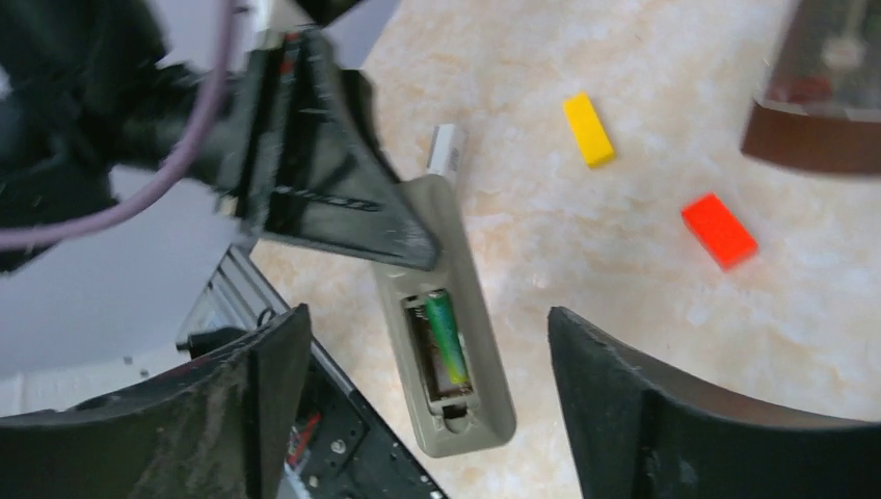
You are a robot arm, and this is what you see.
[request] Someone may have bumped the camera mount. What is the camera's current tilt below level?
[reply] roughly 52°
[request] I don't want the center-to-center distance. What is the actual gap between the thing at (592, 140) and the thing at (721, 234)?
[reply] roughly 8.6 cm
